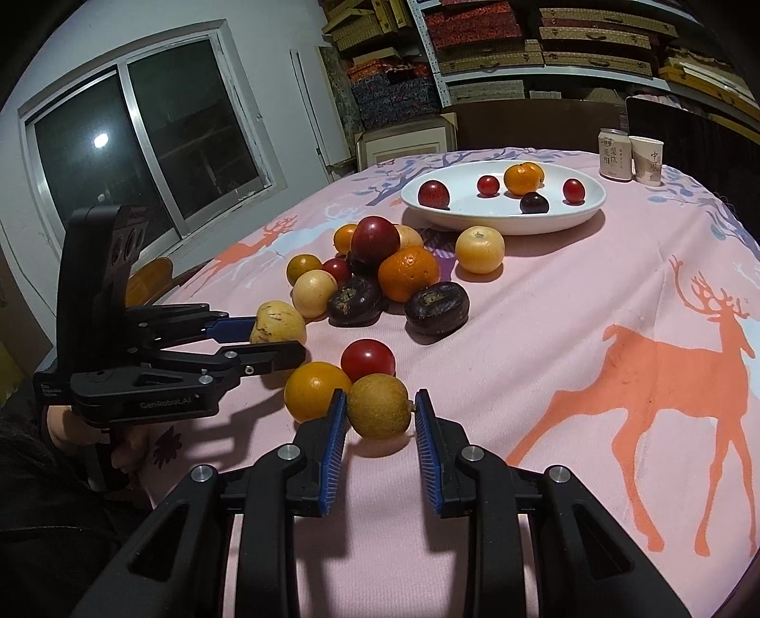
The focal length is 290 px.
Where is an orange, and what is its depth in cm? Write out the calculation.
Pixel: (413, 269)
Opposite edges: (382, 289), (433, 256)
Size in the image = √((433 − 382)² + (289 − 256)²) = 61 px
True size ≈ 4.5 cm
Depth = focal length × true size ÷ size in the image = 290 × 4.5 ÷ 61 = 21.4 cm
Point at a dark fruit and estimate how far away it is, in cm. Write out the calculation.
Pixel: (439, 307)
Opposite edges: (410, 323), (468, 296)
Size in the image = √((468 − 410)² + (323 − 296)²) = 64 px
True size ≈ 4.1 cm
Depth = focal length × true size ÷ size in the image = 290 × 4.1 ÷ 64 = 18.6 cm
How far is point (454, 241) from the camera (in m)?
0.282
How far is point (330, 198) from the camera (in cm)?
53.8
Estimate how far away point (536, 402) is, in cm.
12.0
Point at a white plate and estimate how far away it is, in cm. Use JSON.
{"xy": [536, 224], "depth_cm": 21.4}
